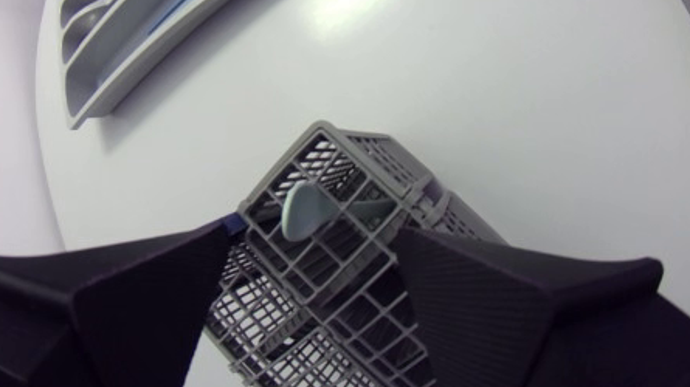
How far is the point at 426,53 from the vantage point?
0.239m

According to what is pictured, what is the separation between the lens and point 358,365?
0.523ft

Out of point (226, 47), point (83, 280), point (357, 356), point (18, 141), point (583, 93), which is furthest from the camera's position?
point (18, 141)

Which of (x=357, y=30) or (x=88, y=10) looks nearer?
(x=357, y=30)

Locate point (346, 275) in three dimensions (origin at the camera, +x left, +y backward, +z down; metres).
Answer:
(-0.001, -0.158, 0.038)

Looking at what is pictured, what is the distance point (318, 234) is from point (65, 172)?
533 mm

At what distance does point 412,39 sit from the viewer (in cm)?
24.1

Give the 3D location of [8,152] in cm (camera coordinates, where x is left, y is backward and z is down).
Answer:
(62.9, -43.2, -4.8)

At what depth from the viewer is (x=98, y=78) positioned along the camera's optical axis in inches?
14.68

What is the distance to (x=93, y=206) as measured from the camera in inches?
16.54

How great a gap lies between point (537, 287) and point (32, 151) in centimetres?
77.7

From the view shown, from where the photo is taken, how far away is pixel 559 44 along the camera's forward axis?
0.203 meters

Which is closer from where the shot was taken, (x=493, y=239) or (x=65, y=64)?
(x=493, y=239)

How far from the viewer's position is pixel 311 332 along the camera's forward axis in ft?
0.560

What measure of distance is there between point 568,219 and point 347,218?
176 mm

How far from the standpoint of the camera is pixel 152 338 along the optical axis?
6.3cm

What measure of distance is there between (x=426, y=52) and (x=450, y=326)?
0.212 metres
